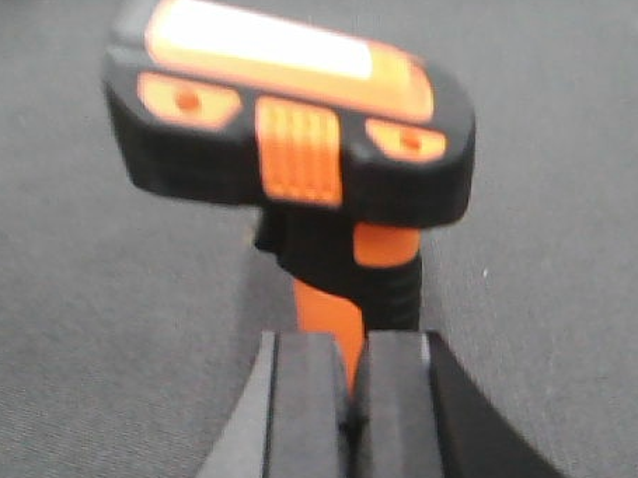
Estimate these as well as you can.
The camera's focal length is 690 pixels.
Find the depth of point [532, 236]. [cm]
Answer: 40.5 cm
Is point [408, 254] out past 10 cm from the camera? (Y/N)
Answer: Y
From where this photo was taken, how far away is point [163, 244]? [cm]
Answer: 41.7 cm
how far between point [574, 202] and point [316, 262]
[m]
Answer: 0.247 m
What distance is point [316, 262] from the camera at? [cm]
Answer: 24.2 cm
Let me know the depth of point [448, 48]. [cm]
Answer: 59.2 cm
